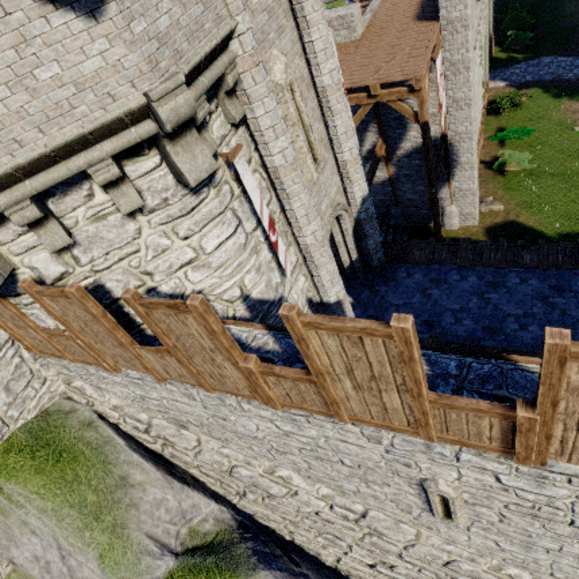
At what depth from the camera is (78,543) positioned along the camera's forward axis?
25.6ft

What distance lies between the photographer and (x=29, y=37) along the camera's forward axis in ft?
13.2

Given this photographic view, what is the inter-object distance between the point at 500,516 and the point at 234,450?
4.65 metres

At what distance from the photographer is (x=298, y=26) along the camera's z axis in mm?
8257

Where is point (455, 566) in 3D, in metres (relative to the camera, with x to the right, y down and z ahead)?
(3.13, 5.15, 8.58)

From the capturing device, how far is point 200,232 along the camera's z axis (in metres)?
6.66

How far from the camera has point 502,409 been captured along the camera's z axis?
13.1ft

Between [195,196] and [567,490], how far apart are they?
5870 mm

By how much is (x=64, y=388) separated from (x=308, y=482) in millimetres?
5288

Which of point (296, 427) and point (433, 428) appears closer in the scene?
point (433, 428)

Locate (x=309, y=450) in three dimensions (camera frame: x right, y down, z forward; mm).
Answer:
(320, 2487, 7029)

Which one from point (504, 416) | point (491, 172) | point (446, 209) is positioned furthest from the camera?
point (491, 172)

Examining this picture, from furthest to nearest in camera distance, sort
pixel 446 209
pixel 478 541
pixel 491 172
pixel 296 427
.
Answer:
pixel 491 172 > pixel 446 209 > pixel 478 541 > pixel 296 427

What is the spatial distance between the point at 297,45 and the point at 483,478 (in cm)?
822

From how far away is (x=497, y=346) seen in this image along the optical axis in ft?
34.8

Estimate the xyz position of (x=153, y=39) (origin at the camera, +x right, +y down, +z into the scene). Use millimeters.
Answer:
(-1517, -2788, 4592)

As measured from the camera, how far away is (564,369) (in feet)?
10.3

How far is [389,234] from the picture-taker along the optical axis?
72.1 ft

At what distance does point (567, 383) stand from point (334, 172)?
8260 millimetres

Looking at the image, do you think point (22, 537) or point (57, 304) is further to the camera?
point (22, 537)

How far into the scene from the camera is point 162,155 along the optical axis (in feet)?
18.6

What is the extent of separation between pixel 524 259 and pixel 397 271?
3.47 metres
